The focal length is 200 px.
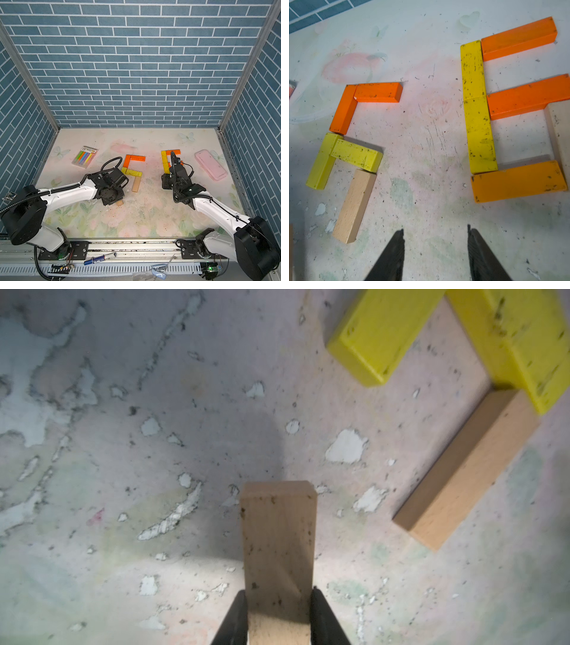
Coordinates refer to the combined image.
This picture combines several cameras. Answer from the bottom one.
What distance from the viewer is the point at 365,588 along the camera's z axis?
0.137m

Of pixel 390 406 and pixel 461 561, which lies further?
pixel 461 561

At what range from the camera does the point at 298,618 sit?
0.086 metres

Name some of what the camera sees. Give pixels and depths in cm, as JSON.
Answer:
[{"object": "plain tan building block", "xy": [278, 535], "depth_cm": 7.6}]

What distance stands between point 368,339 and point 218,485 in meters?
0.086

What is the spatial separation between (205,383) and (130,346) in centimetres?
2.8

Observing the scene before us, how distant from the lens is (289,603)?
0.274 feet

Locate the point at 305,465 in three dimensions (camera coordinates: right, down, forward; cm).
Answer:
(1.3, -0.6, 10.3)

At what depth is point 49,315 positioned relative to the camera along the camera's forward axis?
0.224 ft

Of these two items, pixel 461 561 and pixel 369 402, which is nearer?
pixel 369 402

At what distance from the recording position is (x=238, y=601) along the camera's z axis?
84 mm

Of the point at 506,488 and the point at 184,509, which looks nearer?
the point at 184,509

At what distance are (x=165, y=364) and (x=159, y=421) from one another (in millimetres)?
21

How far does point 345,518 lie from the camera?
0.385 feet

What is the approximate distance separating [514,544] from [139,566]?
267 millimetres

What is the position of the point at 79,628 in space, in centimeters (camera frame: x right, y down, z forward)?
(-10.2, 7.2, 10.2)

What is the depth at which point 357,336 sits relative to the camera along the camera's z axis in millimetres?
78

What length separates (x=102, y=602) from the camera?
100mm
